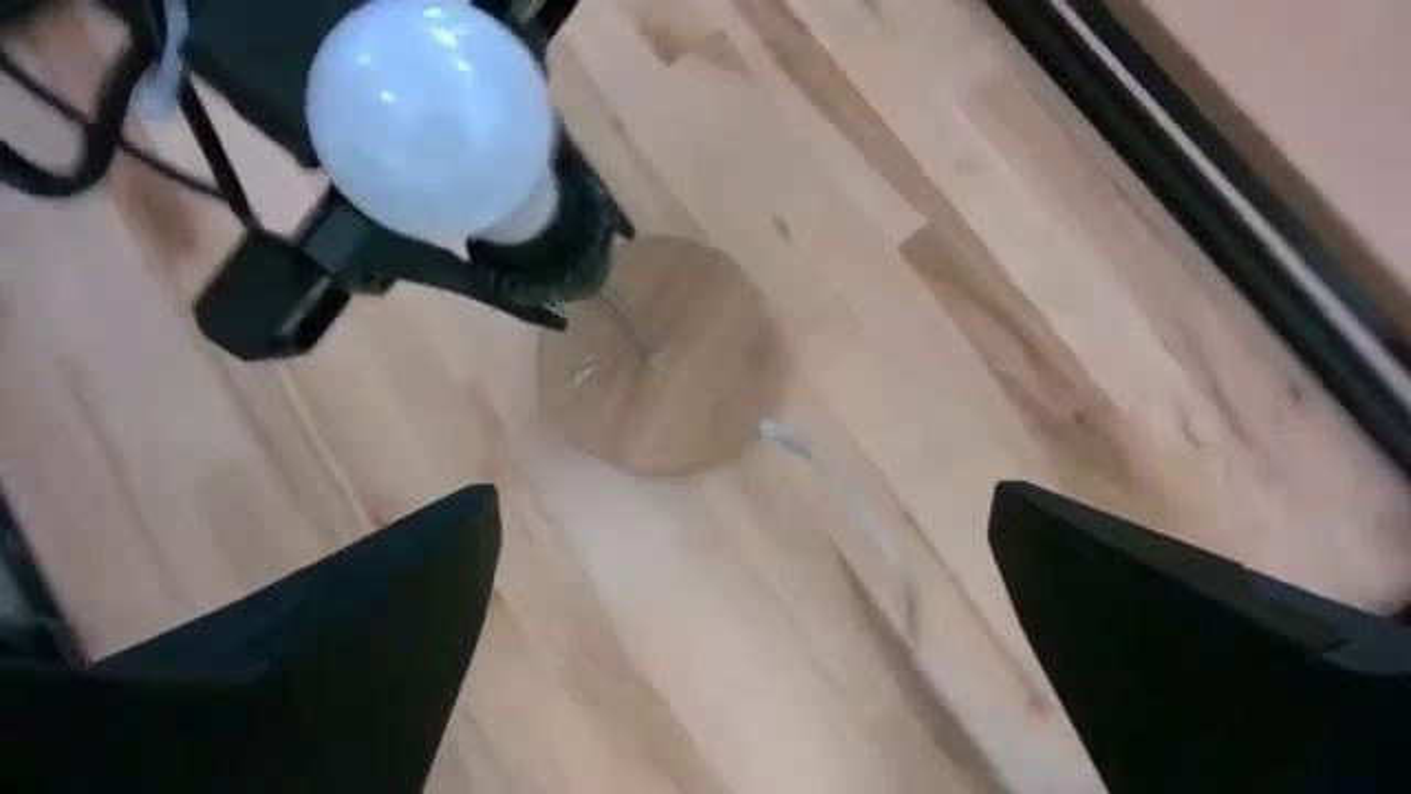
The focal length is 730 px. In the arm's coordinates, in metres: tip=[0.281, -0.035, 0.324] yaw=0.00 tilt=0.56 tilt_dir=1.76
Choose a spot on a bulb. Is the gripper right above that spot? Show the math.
Bulb: at (431, 120)
Where the gripper would land: (784, 534)
Gap right in the picture ≈ -0.079 m
Gap up in the picture ≈ 0.092 m
Picture right, in the arm's axes = (cos(yaw), sin(yaw)) = (cos(0.00), sin(0.00)) = (1.000, 0.000)
Picture up, in the arm's axes = (-sin(yaw), cos(yaw)) = (0.000, 1.000)
Move = gap right * picture right + gap up * picture up = -0.079 * (1.000, 0.000) + 0.092 * (0.000, 1.000) = (-0.079, 0.092) m
New position = tip + move = (0.281, -0.035) + (-0.079, 0.092) = (0.202, 0.057) m
Length of the move = sqrt((-0.079)^2 + 0.092^2) = 0.121 m
Lined up (within 0.02 m)? 0.121 >= 0.02, so no
